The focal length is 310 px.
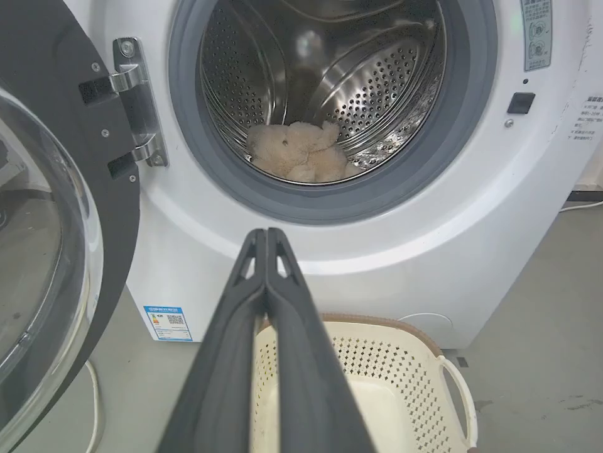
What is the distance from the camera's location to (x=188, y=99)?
0.322 meters

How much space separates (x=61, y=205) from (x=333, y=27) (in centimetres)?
55.6

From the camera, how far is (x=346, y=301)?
505 mm

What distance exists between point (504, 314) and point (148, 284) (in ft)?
2.417

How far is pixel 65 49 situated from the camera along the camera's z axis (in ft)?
0.717

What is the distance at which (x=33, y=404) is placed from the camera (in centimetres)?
20.0

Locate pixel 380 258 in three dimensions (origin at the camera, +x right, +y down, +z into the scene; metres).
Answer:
(0.113, 0.046, 0.460)

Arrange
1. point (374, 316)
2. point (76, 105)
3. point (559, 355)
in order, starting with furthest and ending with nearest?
point (559, 355), point (374, 316), point (76, 105)

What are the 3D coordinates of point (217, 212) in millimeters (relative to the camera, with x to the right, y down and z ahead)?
(-118, -19, 419)

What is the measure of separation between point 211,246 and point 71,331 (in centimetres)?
22.6

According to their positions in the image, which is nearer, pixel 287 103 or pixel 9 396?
pixel 9 396

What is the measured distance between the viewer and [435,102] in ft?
1.234

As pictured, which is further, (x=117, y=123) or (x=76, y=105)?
(x=117, y=123)

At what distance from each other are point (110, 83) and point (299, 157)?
1.066 ft

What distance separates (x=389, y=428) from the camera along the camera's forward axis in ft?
1.685

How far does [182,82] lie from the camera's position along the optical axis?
1.019 ft

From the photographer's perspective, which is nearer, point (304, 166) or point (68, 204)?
point (68, 204)

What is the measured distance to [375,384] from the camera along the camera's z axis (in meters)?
0.563

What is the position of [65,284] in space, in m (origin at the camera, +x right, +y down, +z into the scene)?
(-0.208, 0.051, 0.252)

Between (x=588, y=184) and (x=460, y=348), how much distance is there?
2.712ft

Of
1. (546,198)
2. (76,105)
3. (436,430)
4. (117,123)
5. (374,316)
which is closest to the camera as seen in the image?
(76,105)

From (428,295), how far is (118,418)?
22.09 inches

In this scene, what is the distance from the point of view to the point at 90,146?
0.261 meters
